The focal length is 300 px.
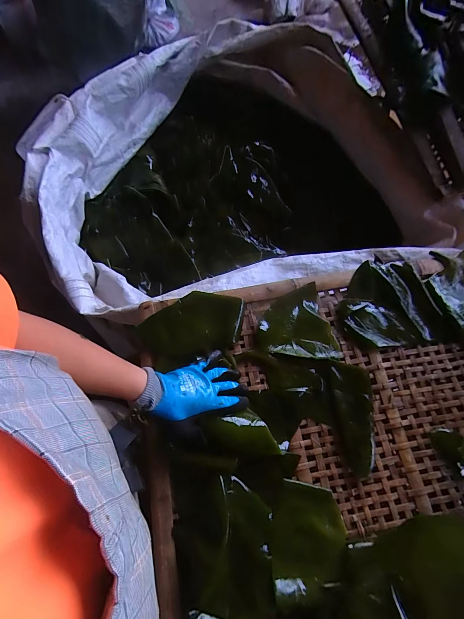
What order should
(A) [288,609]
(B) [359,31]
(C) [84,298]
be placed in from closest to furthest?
1. (A) [288,609]
2. (C) [84,298]
3. (B) [359,31]

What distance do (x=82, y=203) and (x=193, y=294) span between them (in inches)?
24.47

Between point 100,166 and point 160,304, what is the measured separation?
2.196 feet

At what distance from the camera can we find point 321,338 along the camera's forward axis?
0.57 meters

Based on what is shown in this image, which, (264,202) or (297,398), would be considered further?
(264,202)

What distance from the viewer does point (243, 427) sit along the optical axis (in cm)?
48.4

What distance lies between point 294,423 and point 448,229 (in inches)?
24.98

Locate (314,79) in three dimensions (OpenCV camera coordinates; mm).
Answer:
(283, -787, 1038)

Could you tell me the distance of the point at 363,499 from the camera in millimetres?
488

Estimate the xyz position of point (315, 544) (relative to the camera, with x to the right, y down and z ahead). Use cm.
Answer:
(12.9, 36.4, 45.7)

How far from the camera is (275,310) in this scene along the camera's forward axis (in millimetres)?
593

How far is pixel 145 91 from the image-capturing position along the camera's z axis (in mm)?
1055

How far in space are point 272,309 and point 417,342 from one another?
28.7 cm

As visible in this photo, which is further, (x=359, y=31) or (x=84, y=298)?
(x=359, y=31)

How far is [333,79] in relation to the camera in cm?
100.7

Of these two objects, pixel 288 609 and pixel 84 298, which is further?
pixel 84 298

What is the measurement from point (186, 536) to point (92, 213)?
95.5 cm

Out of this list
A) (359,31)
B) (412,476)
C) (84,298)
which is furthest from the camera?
(359,31)

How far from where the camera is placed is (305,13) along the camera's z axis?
1.93 meters

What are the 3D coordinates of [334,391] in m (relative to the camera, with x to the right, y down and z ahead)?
(0.182, 0.148, 0.532)

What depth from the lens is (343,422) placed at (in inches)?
20.34

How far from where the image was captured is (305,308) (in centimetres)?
59.4

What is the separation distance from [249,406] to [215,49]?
1.31m
